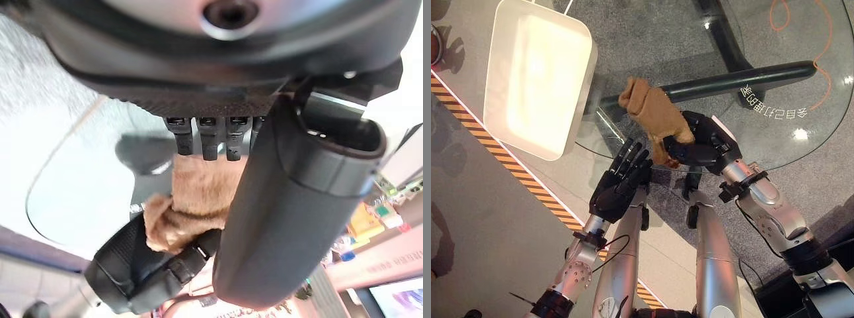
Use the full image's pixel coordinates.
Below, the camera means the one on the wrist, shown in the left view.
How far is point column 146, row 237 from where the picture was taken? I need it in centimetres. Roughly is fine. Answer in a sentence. The camera is separated from point column 146, row 237 by 22 cm.
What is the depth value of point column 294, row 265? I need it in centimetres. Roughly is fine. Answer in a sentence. Looking through the camera, point column 294, row 265 is about 8 cm away.
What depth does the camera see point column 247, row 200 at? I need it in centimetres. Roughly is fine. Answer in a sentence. From the lens, point column 247, row 200 is about 7 cm away.
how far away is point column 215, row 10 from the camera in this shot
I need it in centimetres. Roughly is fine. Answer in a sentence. From the lens, point column 215, row 10 is about 4 cm away.
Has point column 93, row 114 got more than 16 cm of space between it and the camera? yes
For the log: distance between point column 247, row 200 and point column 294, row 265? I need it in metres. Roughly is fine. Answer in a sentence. Point column 247, row 200 and point column 294, row 265 are 0.03 m apart.
